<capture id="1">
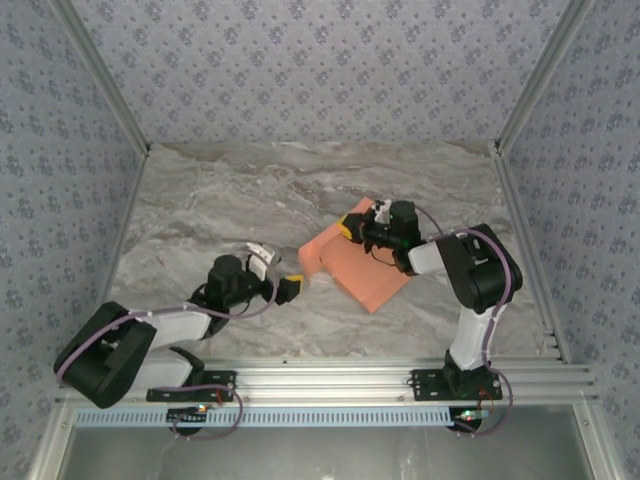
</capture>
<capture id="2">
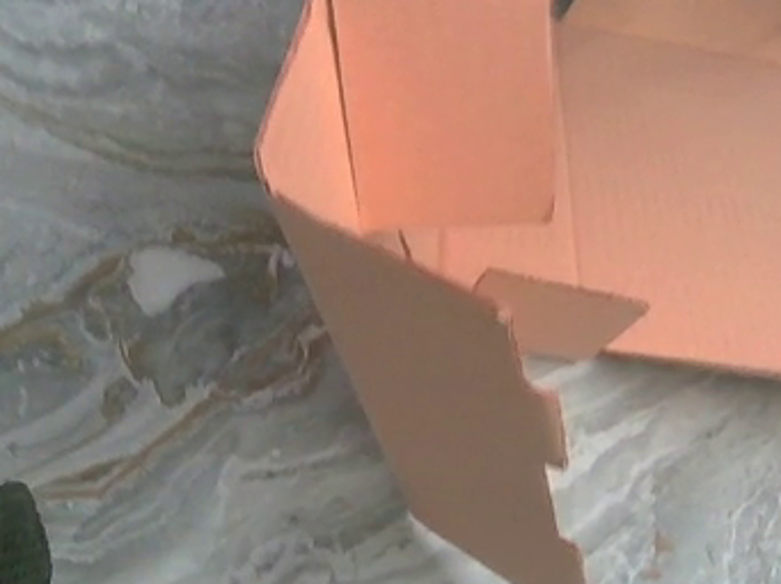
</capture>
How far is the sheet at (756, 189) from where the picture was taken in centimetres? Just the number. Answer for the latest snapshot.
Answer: 28.2
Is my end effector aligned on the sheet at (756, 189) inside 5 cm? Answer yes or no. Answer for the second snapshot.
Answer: No
